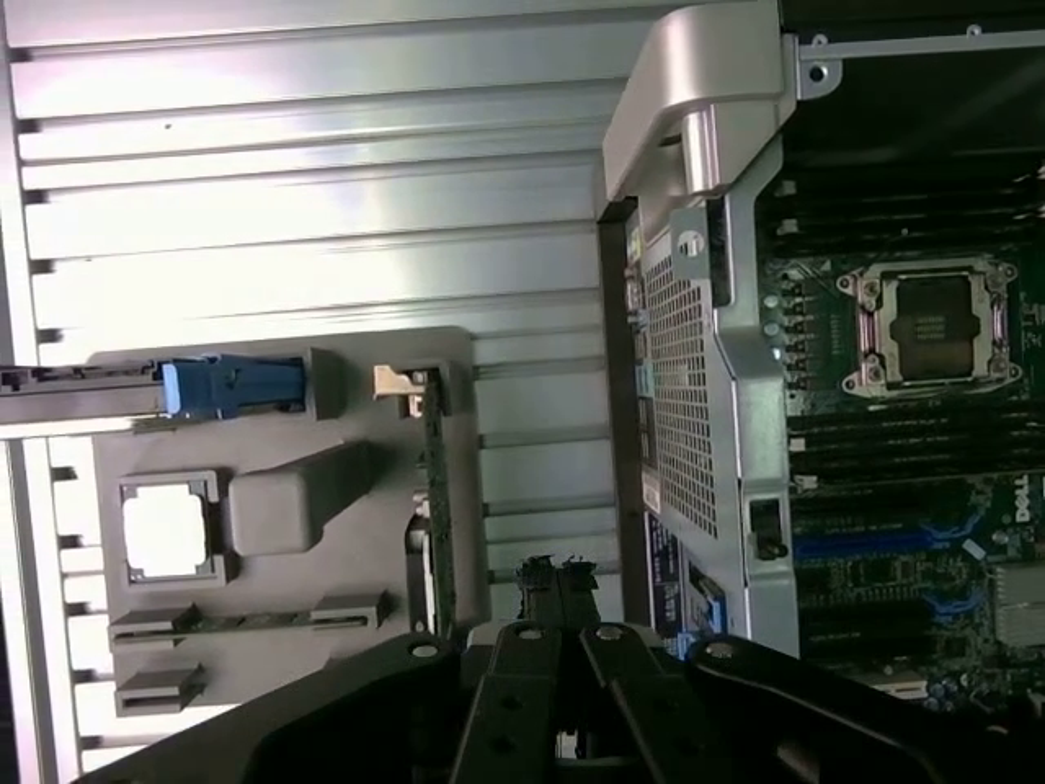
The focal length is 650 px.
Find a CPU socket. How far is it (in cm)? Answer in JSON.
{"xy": [931, 317], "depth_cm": 35.3}
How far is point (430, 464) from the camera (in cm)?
29.3
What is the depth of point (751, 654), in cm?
10.3
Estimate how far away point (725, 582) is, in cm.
22.7
